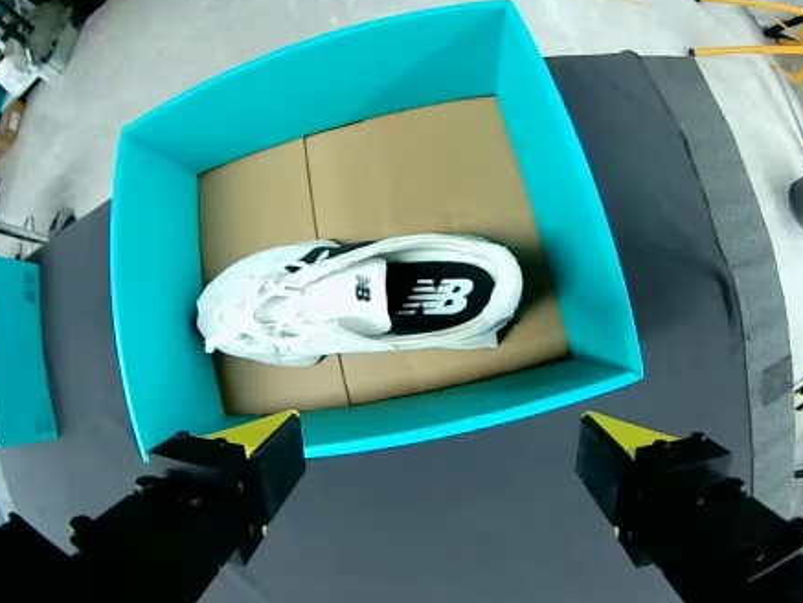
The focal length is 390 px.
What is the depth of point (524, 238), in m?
0.359
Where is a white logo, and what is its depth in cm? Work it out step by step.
Location: (443, 298)
Edge pixels: (408, 296), (467, 296)
Apparent size = 467 - 408 = 59 px
Actual size: about 4.7 cm
Depth = focal length * actual size / apparent size = 390 * 4.7 / 59 = 31.1 cm
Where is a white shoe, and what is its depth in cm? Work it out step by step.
Location: (293, 304)
Edge pixels: (353, 244), (364, 352)
Apparent size = sqrt((364 - 353)^2 + (352 - 244)^2) = 109 px
Actual size: about 7.6 cm
Depth = focal length * actual size / apparent size = 390 * 7.6 / 109 = 27.2 cm
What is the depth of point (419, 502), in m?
0.334
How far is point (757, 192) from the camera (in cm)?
112.0
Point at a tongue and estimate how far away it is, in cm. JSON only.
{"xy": [350, 298], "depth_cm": 26.3}
